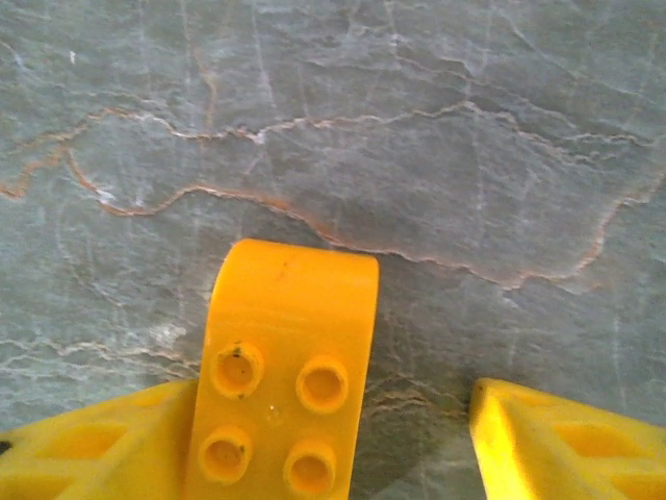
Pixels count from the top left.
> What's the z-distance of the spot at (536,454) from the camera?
69 millimeters, roughly.
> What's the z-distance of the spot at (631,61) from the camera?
92 millimeters, roughly.
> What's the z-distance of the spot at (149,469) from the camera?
71 millimeters, roughly.
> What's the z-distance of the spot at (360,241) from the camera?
95 millimeters, roughly.
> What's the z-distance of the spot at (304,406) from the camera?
75 millimeters, roughly.
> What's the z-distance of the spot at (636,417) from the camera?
92 millimeters, roughly.
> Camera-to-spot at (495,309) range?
That's 93 millimeters.
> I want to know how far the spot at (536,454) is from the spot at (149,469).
They're about 67 millimeters apart.
